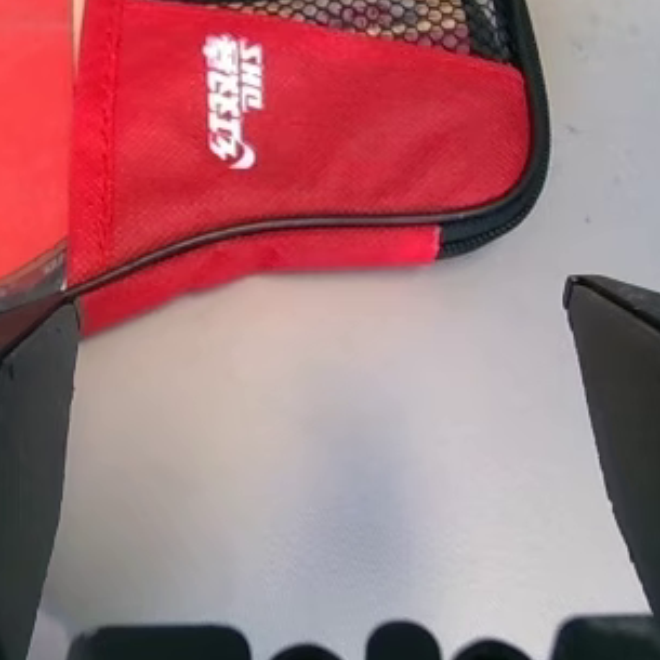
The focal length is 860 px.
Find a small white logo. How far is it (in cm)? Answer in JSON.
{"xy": [230, 57], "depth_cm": 23.0}
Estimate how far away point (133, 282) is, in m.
0.203
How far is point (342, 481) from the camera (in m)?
0.193
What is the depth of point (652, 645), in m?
0.064
